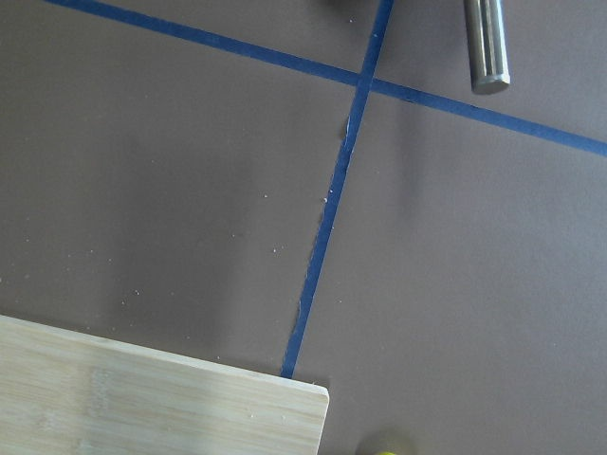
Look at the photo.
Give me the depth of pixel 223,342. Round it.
34 cm.

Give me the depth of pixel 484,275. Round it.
35 cm.

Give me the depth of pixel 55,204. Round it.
34 cm.

